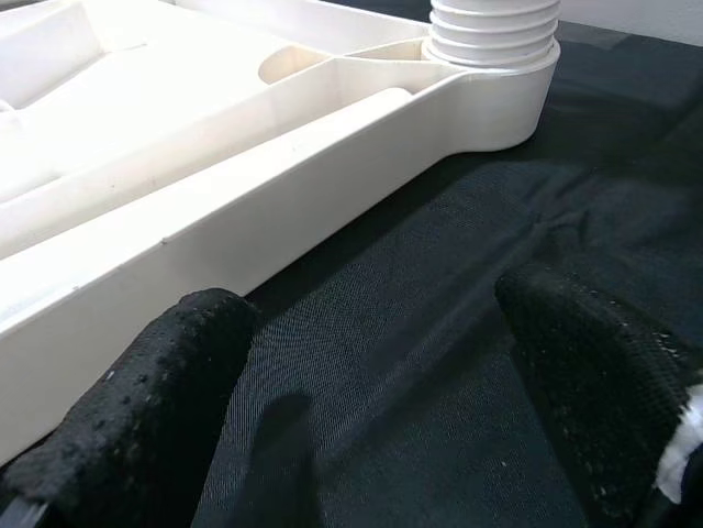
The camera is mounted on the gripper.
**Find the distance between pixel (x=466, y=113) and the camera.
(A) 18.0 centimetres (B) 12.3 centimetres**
A

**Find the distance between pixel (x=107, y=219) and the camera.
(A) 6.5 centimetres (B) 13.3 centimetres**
B

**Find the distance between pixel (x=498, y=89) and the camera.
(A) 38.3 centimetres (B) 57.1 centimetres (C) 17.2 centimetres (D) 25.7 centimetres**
C

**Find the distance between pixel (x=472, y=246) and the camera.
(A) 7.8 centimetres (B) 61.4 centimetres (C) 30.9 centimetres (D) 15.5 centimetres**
D

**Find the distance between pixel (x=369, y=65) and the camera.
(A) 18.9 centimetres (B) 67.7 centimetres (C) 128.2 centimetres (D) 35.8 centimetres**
A

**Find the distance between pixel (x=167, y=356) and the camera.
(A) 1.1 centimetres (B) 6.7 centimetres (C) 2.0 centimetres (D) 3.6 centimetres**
B

